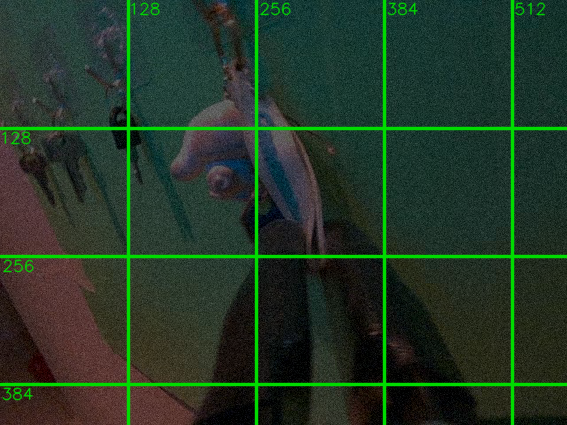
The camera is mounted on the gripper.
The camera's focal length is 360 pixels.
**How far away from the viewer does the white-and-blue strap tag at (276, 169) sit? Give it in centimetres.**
~11 centimeters

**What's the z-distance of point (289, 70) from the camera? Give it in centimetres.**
~12 centimeters

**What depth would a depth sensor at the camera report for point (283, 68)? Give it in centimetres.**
~12 centimeters

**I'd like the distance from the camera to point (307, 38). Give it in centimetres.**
~11 centimeters

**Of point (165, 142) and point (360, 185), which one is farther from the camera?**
Point (165, 142)

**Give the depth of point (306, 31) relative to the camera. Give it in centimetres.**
~11 centimeters

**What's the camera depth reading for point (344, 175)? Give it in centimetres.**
~13 centimeters

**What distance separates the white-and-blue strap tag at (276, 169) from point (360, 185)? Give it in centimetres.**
~3 centimeters

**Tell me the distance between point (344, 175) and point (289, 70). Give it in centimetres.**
~4 centimeters

